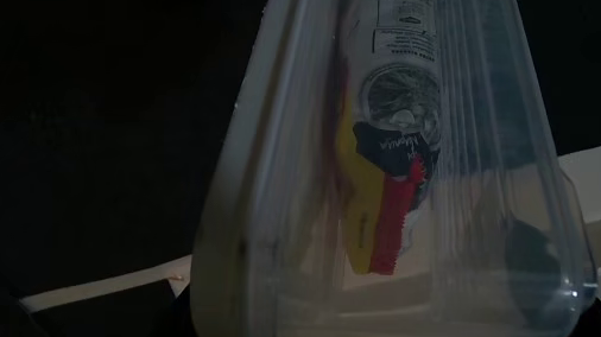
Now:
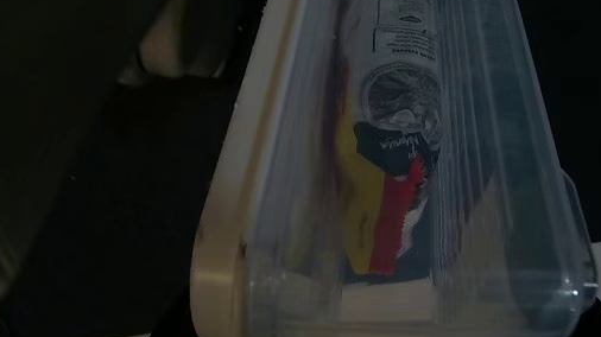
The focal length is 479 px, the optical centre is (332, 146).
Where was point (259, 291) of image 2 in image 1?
on the gripper
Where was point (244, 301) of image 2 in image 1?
on the gripper
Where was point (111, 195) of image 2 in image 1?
[79, 133]
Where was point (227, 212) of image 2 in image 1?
on the gripper
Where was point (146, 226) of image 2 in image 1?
[121, 163]
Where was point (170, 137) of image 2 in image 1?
[132, 67]
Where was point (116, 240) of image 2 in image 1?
[93, 180]
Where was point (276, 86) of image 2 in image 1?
moved
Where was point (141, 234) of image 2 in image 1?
[117, 172]
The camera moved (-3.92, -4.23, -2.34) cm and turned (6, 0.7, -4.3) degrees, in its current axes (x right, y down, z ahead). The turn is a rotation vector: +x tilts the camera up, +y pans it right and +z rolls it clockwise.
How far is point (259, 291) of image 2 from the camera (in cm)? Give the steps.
Same point in image 1: it moves with the camera, so can't triangulate
Estimated depth ≈ 6.6 cm
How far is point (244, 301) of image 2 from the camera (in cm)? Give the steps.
Same point in image 1: it moves with the camera, so can't triangulate
Estimated depth ≈ 6.5 cm
